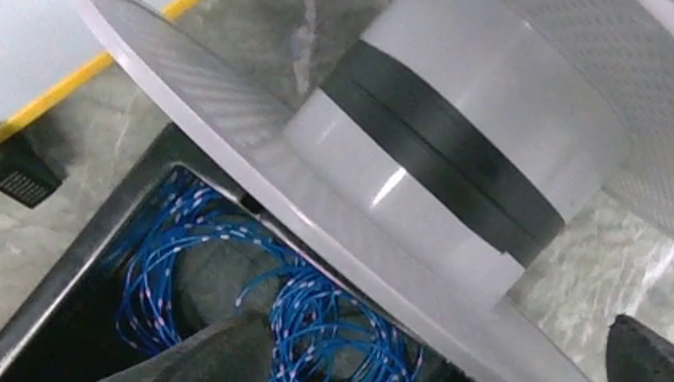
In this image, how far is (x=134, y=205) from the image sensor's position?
0.229 m

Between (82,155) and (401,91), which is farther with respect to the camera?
(82,155)

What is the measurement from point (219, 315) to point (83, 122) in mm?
96

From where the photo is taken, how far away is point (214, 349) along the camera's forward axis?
0.121 meters

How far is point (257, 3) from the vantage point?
29.8cm

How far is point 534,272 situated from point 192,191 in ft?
0.508

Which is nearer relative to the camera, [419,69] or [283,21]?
[419,69]

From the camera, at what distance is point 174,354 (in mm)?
120

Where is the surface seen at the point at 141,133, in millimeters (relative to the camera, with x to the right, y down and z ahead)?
(-78, -23, 306)

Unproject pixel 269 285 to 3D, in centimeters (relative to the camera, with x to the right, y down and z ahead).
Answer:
(-2.8, 4.1, 30.5)

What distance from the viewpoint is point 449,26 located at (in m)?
0.173

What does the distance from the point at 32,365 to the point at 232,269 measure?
3.33 inches

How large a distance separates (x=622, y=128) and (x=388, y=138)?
62mm

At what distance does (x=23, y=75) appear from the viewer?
0.269 metres

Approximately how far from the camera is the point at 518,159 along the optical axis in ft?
0.568

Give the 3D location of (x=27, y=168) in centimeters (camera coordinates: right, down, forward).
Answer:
(-11.3, -0.7, 28.3)

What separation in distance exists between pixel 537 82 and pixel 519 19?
16 mm

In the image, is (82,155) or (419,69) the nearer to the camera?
(419,69)

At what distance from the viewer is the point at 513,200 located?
0.175 metres

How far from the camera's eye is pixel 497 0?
0.169 m

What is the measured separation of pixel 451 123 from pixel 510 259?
41 millimetres
